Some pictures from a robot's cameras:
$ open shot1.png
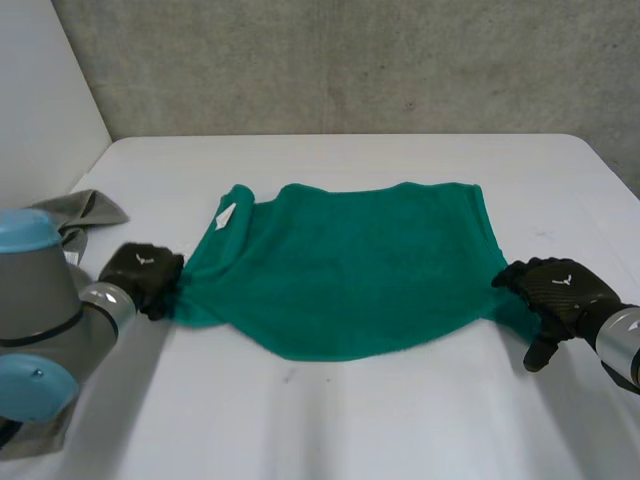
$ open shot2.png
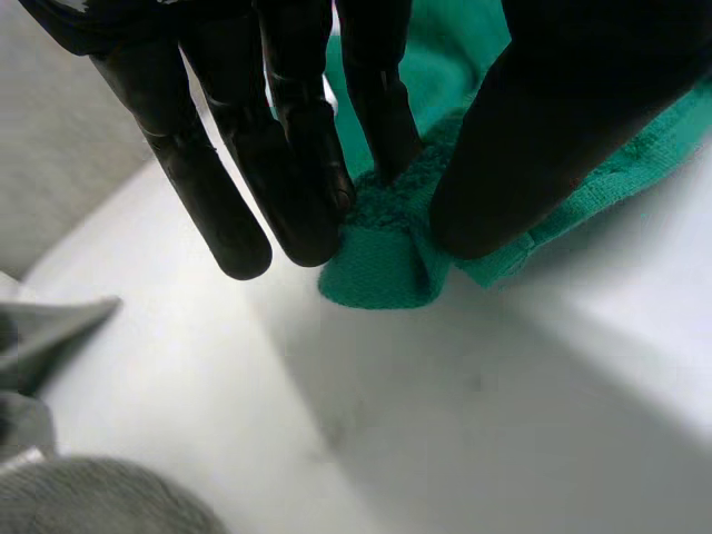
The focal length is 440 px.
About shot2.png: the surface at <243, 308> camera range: 229 millimeters
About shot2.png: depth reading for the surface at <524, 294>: 146 millimeters
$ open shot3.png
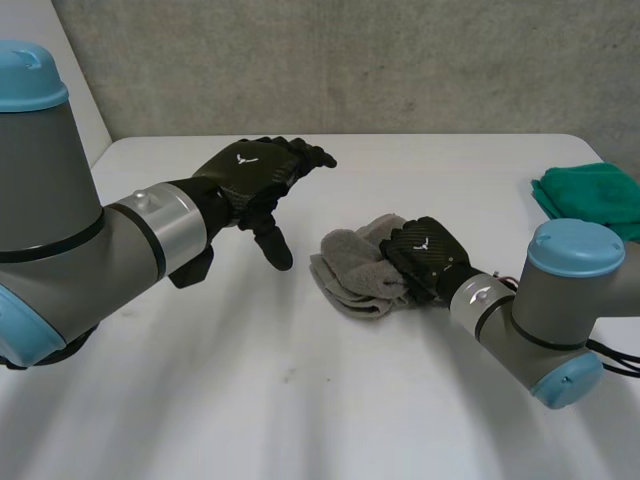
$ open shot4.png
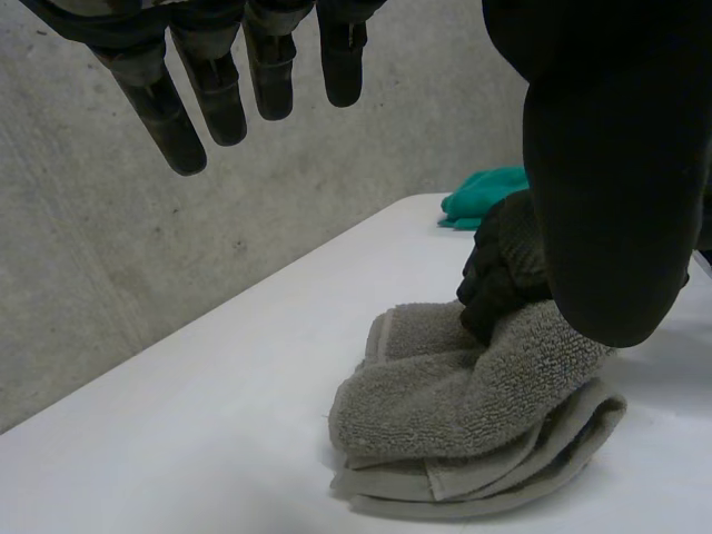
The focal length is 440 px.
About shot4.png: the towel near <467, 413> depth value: 252 millimeters
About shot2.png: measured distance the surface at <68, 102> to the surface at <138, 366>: 456 millimeters
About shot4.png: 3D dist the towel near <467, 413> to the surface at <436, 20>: 1056 millimeters
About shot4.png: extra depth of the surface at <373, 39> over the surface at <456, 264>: 318 millimeters
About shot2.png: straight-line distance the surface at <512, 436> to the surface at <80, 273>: 444 millimeters
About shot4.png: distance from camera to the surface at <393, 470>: 284 millimeters
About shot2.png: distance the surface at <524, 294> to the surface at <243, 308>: 143 millimeters
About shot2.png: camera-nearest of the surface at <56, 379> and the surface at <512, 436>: the surface at <512, 436>
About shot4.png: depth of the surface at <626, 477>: 256 millimeters
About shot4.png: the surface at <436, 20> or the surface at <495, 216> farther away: the surface at <436, 20>
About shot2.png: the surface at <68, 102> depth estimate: 538 millimeters
